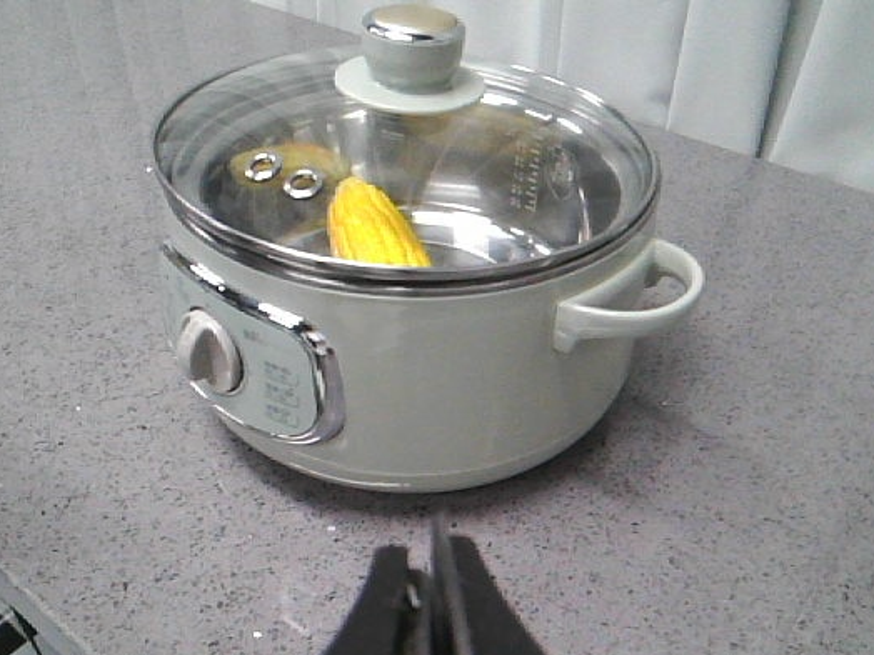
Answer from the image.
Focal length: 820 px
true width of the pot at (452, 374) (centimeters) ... 24
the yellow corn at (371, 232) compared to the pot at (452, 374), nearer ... pot
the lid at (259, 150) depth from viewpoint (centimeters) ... 44
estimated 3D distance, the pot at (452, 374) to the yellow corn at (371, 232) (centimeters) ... 12
